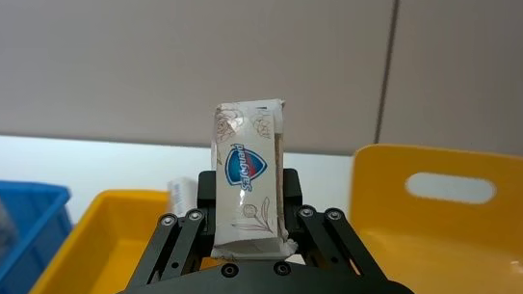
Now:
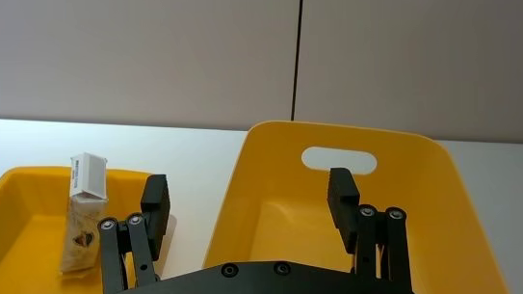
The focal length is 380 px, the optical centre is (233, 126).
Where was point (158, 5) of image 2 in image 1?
[243, 26]
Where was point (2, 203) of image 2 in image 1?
[95, 227]
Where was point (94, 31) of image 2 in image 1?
[177, 53]
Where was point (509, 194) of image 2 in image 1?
out of view
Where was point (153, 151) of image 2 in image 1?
hidden
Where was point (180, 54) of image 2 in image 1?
[262, 76]
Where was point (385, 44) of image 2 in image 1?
[486, 63]
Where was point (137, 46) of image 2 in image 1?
[218, 68]
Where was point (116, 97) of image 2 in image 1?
[192, 120]
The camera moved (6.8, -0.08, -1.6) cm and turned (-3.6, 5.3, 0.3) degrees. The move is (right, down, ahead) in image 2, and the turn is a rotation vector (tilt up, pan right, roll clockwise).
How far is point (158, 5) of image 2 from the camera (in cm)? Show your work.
Match in image 1: (243, 26)
Lens distortion: small
Without the rotation = (243, 26) rotated by (3.6, -5.3, -0.3) degrees = (207, 0)
Parallax in x = 207 - 158 = 49 px
Pixels from centre = 207 - 233 = -26 px
Depth = (focal length * move right - pixels from centre * move ahead) / parallax = (380 * 6.8 - (-26) * (-1.6)) / 49 = (2584 - 41.6) / 49 = 2542.4 / 49 = 51.9 cm
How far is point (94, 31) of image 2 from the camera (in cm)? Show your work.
Match in image 1: (177, 53)
Lens distortion: small
Without the rotation = (177, 53) rotated by (3.6, -5.3, -0.3) degrees = (139, 27)
Parallax in x = 139 - 94 = 45 px
Pixels from centre = 139 - 233 = -94 px
Depth = (focal length * move right - pixels from centre * move ahead) / parallax = (380 * 6.8 - (-94) * (-1.6)) / 45 = (2584 - 150.4) / 45 = 2433.6 / 45 = 54.1 cm
